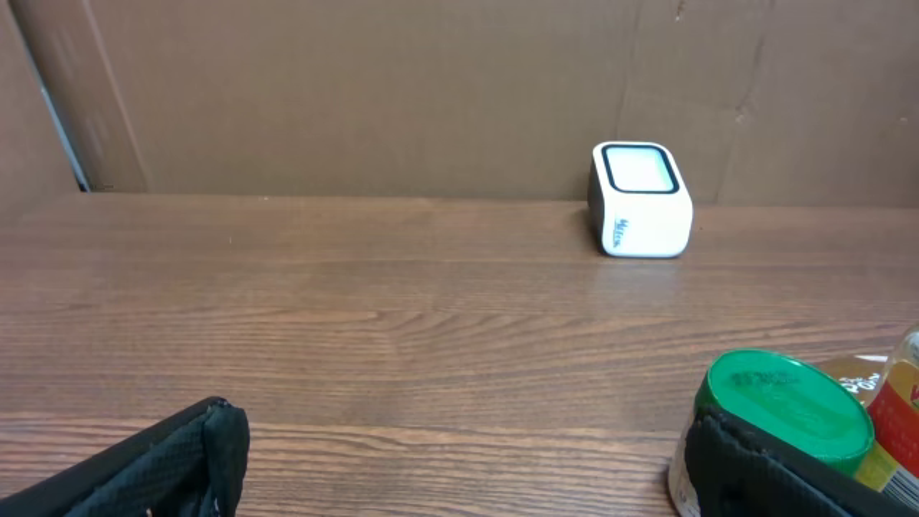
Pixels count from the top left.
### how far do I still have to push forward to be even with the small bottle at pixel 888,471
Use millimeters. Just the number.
73

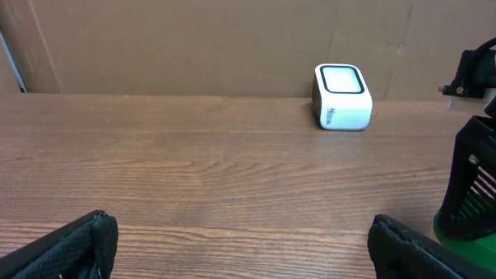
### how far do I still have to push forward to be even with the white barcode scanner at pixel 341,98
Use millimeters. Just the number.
380

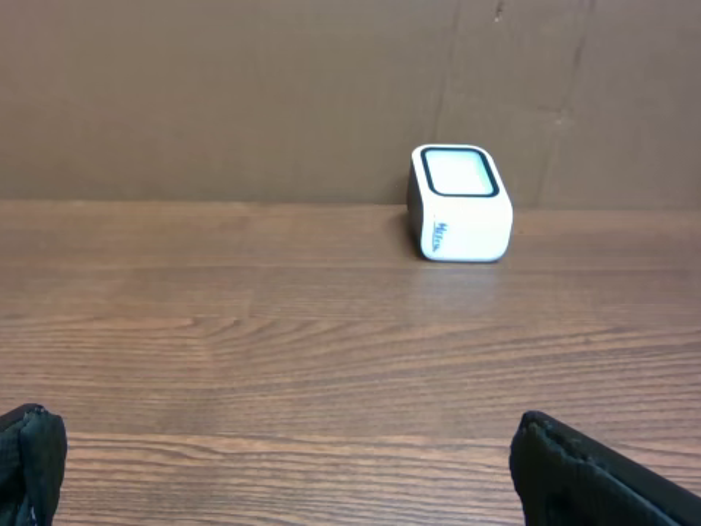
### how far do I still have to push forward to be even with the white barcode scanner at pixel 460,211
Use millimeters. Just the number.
376

